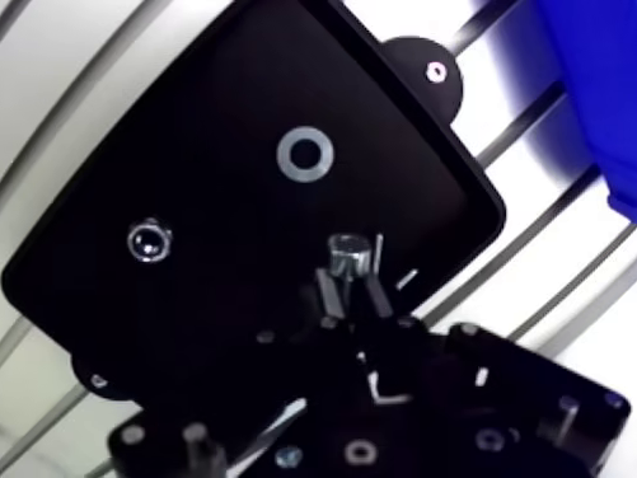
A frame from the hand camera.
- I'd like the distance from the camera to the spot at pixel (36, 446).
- 26.1 cm
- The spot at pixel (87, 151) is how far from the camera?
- 19.4 cm
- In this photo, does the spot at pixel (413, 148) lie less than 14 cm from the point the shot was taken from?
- no
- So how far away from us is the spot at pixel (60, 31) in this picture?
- 17.2 cm
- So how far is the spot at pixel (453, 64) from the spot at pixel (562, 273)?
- 13.5 cm
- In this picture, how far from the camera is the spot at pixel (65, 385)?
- 24.2 cm
